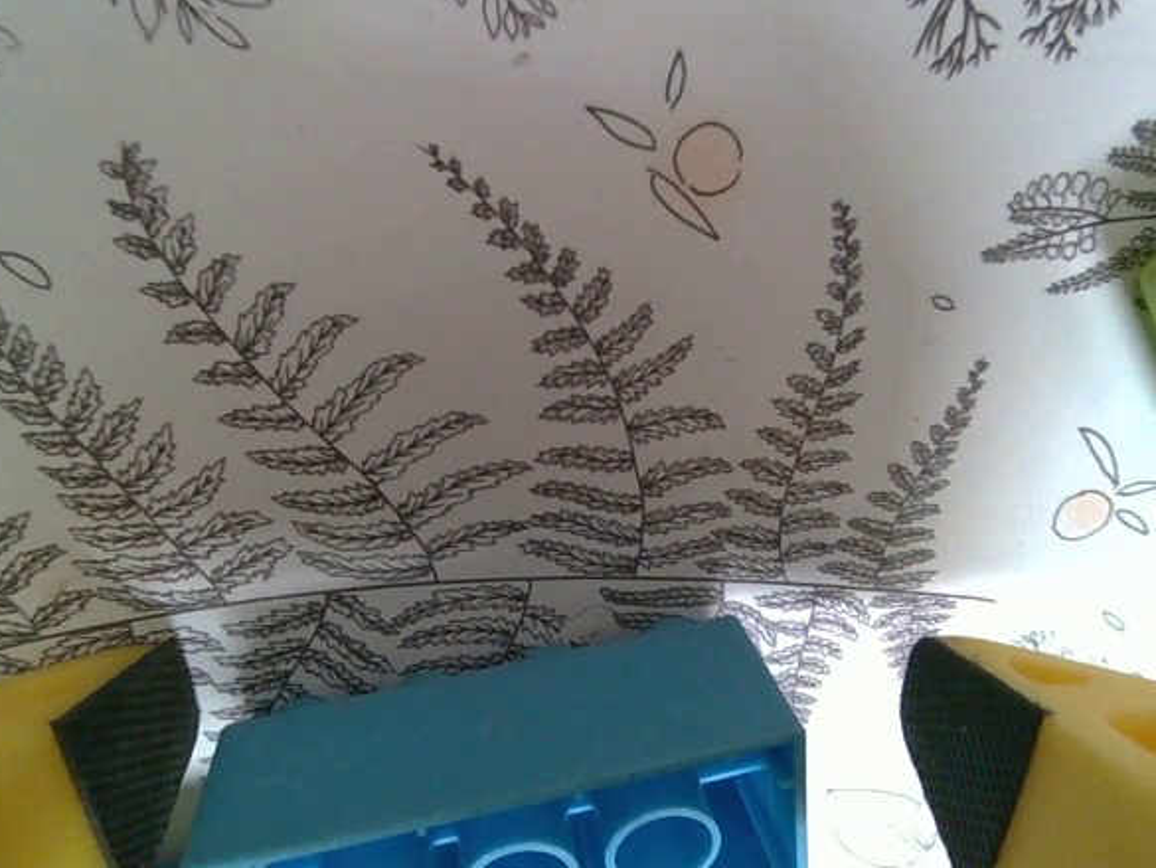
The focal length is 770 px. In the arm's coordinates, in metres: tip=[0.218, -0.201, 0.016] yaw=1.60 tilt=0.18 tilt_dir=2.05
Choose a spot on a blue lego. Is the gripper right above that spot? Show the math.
Blue lego: at (487, 752)
Where the gripper would land: (545, 676)
Offset right in the image: about -0.009 m
Offset up in the image: about -0.001 m
Image right, in the arm's axes = (cos(yaw), sin(yaw)) = (cos(1.60), sin(1.60)) = (-0.029, 1.000)
Image up, in the arm's axes = (-sin(yaw), cos(yaw)) = (-1.000, -0.029)
Move = offset right * image right + offset up * image up = -0.009 * (-0.029, 1.000) + (-0.001) * (-1.000, -0.029) = (0.001, -0.009) m
New position = tip + move = (0.218, -0.201) + (0.001, -0.009) = (0.219, -0.210) m
Distance to move = sqrt(0.001^2 + (-0.009)^2) = 0.009 m
Lined up (within 0.02 m)? 0.009 < 0.02, so yes
